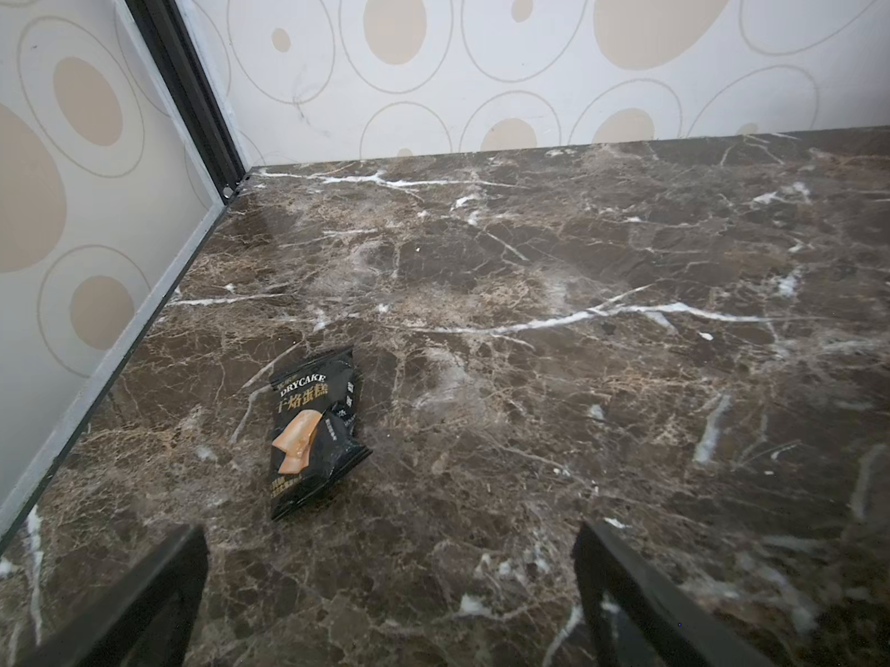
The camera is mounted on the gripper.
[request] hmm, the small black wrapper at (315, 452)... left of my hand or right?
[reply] left
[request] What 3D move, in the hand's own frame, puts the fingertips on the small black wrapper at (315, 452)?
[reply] Left 3.5 cm, then down 3.6 cm, then forward 6.8 cm
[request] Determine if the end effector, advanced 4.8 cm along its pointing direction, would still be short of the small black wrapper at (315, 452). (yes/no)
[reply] Yes
